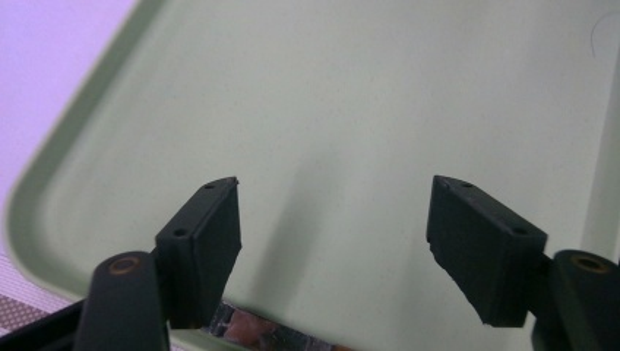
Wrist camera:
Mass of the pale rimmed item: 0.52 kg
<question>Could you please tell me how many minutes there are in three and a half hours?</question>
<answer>There are 210 minutes in three and a half hours.</answer>
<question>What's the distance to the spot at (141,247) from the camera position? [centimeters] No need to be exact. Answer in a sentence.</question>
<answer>Its depth is about 15 cm.</answer>
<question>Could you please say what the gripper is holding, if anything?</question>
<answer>The gripper is not holding anything; its fingers are open and there is nothing between them.</answer>
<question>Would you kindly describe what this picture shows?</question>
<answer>The picture shows two dark gripper fingers held open above a pale, mostly bare surface with a raised rim, with a purple area at the left and a dark and reddish item partly visible at the bottom.</answer>
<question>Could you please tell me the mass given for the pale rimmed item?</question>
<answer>The mass given for it is 0.52 kg.</answer>
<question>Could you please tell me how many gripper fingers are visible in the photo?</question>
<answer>Two gripper fingers.</answer>
